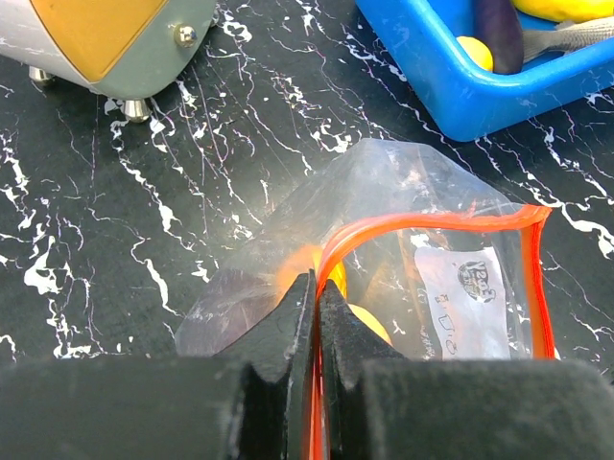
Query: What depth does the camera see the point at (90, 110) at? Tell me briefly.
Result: Depth: 46.0 cm.
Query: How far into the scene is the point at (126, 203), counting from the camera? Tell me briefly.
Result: Estimated at 41.6 cm.
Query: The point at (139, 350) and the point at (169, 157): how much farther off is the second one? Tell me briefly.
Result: Just about 7.4 cm.
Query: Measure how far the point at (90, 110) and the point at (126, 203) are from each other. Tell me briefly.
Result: It's about 12.8 cm.
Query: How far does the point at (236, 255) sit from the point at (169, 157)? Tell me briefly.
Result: Somewhere around 13.7 cm.
